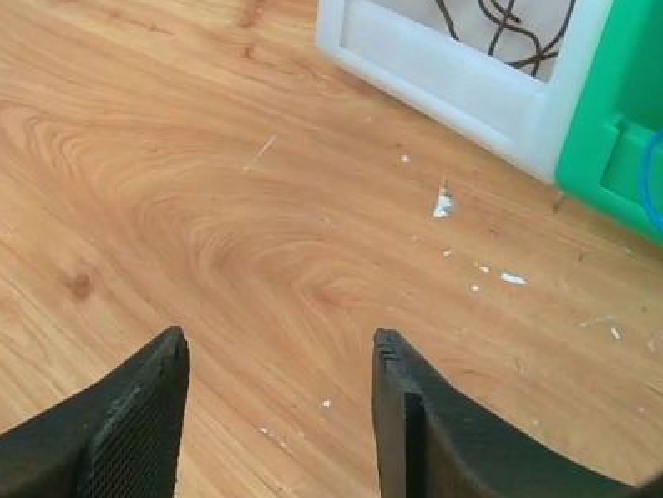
* **the point at (94, 77) vs the point at (620, 39) closest:** The point at (620, 39).
* **the point at (481, 276) distance from lens:** 257 mm.
* **the point at (157, 50) farther than the point at (560, 363) by:** 160 mm.
* **the point at (388, 47) distance to camera:** 269 mm.
* **the point at (296, 361) depth:** 271 mm.
* **the point at (94, 77) → the point at (157, 50) length:** 43 mm.
